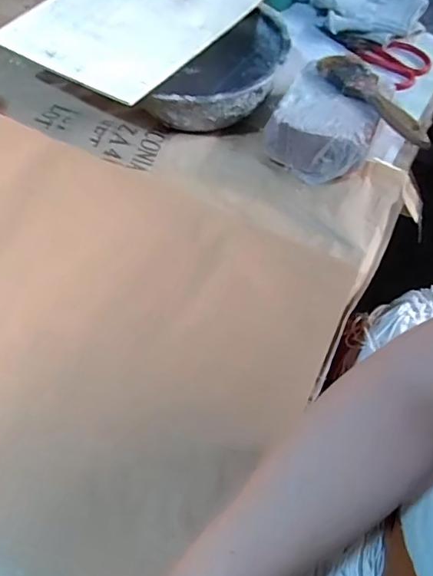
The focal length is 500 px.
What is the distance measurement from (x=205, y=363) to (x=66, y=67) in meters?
0.38

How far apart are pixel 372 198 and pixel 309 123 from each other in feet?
0.36

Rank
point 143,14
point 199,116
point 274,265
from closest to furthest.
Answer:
point 274,265, point 199,116, point 143,14

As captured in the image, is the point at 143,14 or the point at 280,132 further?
the point at 143,14

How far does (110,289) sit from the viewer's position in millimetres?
529

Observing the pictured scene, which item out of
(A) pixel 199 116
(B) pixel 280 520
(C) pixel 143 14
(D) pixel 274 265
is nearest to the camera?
(B) pixel 280 520

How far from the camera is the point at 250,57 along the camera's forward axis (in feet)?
2.18

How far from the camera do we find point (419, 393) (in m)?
0.28

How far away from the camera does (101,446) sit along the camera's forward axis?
416 millimetres

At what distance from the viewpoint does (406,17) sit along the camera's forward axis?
0.71m

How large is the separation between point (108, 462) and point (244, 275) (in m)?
0.23

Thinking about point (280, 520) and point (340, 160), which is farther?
point (340, 160)

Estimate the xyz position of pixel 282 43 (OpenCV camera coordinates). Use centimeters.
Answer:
(8.0, -29.2, 61.2)

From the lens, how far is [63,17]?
0.69 metres

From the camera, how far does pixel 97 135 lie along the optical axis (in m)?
0.66

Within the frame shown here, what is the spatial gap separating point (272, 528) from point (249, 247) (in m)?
0.29

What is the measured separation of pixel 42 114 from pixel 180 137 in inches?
7.63

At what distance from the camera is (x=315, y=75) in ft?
1.98

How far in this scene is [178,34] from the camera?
0.62 m

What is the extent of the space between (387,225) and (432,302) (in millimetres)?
112

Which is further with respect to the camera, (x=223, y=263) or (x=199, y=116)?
(x=199, y=116)

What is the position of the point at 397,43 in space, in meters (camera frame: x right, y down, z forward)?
(0.255, -0.342, 0.710)

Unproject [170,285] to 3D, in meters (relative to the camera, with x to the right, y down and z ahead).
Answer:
(-0.048, -0.002, 0.535)
